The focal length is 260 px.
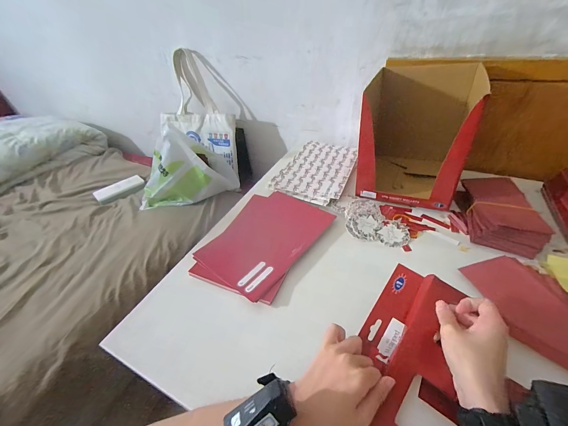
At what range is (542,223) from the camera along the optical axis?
0.46 metres

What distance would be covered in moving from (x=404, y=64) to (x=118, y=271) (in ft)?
2.93

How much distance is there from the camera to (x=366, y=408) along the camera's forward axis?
0.885 ft

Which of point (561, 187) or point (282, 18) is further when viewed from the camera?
point (282, 18)

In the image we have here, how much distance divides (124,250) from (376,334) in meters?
0.69

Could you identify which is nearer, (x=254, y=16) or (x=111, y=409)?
(x=111, y=409)

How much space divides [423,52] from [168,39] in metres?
1.11

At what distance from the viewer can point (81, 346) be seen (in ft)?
1.80

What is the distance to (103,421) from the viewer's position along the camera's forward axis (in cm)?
57.5

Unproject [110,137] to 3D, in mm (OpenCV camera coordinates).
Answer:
(-887, -386, 1314)

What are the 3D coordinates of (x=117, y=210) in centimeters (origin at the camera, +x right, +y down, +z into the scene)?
(-59.3, -0.9, 91.6)

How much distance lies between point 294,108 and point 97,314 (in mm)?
793

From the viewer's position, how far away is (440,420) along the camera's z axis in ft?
0.88

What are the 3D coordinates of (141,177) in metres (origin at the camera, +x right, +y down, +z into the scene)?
(-0.593, -0.148, 1.073)

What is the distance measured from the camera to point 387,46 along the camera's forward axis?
0.65m

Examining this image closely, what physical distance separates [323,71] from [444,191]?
48.5 cm

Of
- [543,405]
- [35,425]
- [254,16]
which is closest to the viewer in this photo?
[543,405]

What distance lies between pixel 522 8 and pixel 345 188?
0.51m

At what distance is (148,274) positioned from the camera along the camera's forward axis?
680 millimetres

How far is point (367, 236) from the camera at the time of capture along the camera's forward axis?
531 mm

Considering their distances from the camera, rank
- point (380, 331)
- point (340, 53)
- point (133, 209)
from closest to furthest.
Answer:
point (380, 331), point (340, 53), point (133, 209)

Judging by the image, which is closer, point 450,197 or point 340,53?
point 450,197

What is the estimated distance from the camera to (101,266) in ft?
2.25
